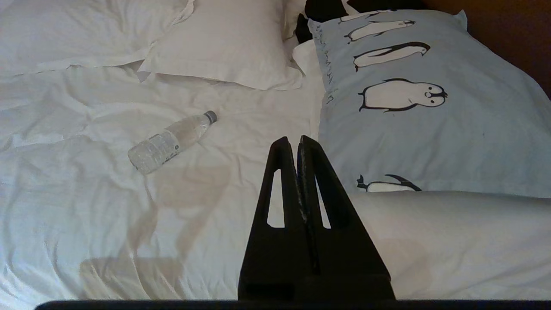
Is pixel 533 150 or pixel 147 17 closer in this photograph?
pixel 533 150

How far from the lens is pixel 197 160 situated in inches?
24.33

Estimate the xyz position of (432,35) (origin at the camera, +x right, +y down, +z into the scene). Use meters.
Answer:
(0.272, -0.210, 0.480)

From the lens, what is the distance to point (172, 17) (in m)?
0.874

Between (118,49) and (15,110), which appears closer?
(15,110)

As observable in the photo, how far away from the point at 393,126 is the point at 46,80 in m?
1.064

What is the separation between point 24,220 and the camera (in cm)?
51.8

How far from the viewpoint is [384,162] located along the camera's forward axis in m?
0.385

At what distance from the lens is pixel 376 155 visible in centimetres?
38.4

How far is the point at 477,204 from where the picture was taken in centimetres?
38.1

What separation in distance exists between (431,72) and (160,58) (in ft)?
2.348

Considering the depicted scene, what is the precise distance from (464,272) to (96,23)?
115.9 centimetres

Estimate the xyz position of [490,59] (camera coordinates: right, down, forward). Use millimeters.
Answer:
(337, -153, 432)

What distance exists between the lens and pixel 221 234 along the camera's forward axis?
1.620 ft

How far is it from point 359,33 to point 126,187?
0.578 metres

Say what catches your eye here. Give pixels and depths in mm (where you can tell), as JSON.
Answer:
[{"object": "clear plastic water bottle", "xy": [170, 141]}, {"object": "penguin pillow", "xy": [430, 112], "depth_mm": 386}]

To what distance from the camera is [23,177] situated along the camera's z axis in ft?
1.944

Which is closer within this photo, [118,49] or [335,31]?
[335,31]
